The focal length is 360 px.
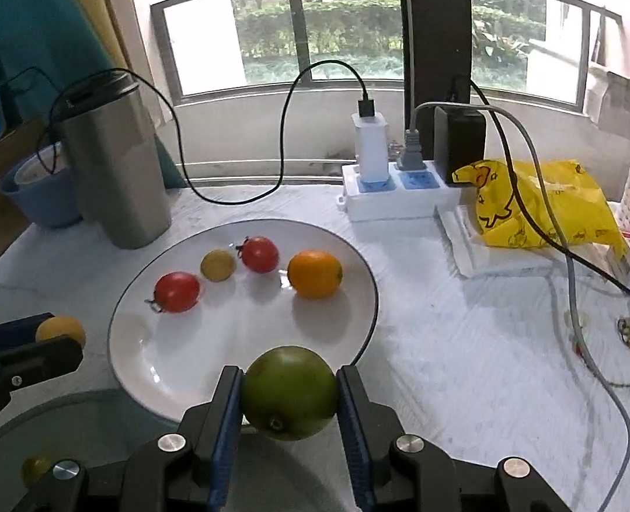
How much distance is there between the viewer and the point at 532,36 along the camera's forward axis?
1.341 m

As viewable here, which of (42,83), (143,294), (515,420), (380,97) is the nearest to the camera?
(515,420)

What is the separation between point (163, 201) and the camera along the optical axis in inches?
13.10

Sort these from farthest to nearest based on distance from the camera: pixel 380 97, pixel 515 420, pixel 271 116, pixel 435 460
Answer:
pixel 271 116
pixel 380 97
pixel 515 420
pixel 435 460

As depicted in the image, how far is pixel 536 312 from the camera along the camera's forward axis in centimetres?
21.9

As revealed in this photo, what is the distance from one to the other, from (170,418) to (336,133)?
1792 millimetres

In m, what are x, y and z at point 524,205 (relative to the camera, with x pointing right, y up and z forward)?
(0.151, 0.038, 0.226)

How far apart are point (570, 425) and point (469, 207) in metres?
0.194

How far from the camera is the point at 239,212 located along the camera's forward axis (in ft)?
1.176

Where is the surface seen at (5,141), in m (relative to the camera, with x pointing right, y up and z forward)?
(-0.412, 0.167, 0.334)

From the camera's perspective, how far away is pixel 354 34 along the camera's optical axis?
152.1cm

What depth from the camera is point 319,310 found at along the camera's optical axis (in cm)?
23.6

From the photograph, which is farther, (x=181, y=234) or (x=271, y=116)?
(x=271, y=116)

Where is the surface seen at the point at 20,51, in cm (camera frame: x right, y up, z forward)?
(-42.8, 32.3, 33.5)

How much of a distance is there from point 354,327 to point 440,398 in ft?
0.216

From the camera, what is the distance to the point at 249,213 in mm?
356

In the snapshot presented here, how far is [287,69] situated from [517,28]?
1230mm

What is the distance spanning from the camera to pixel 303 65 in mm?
1640

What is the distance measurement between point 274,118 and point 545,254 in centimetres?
176.4

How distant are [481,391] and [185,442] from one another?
0.171 metres

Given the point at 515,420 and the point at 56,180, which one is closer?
the point at 515,420

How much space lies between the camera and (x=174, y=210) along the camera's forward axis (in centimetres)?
37.6

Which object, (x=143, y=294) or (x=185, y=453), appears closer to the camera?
(x=185, y=453)
